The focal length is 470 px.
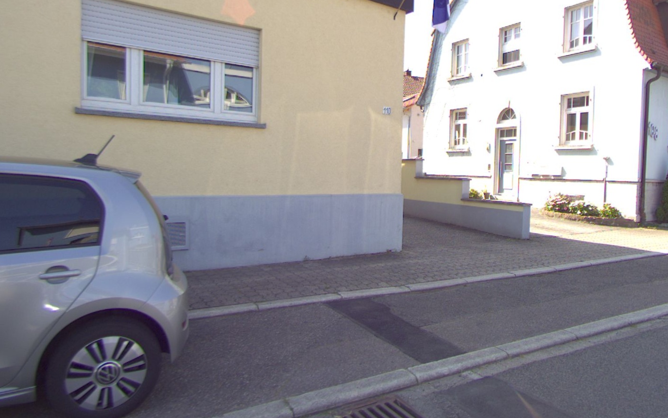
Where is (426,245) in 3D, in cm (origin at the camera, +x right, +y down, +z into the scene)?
(176, 67, 878)

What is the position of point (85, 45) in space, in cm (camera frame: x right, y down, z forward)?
(-317, -203, 618)

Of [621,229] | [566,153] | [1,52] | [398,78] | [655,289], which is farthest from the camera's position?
[566,153]

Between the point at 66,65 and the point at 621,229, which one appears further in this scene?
the point at 621,229

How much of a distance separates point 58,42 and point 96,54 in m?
5.01

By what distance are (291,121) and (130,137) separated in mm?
2211

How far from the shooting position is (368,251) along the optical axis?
806 centimetres

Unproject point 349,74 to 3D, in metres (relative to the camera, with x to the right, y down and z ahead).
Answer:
(0.27, -2.15, 7.65)

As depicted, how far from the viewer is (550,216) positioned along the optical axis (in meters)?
13.8

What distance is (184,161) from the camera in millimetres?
6394

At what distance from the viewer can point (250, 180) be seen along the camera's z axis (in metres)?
6.90

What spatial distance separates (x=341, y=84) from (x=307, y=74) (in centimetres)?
61

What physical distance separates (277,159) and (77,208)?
14.6ft

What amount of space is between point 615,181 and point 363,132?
9859mm

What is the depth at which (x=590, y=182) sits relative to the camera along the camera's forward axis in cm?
1420

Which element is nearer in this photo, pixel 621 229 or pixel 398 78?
pixel 398 78

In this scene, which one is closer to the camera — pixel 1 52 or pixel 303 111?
pixel 1 52

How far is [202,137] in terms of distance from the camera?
645 cm

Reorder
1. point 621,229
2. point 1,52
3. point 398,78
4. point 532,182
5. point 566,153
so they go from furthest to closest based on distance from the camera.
point 532,182 → point 566,153 → point 621,229 → point 398,78 → point 1,52

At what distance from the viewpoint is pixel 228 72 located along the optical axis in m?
11.5

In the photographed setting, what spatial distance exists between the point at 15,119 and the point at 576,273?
766 centimetres

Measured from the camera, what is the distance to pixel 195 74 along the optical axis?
11084 mm

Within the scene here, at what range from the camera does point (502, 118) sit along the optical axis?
17.5 meters
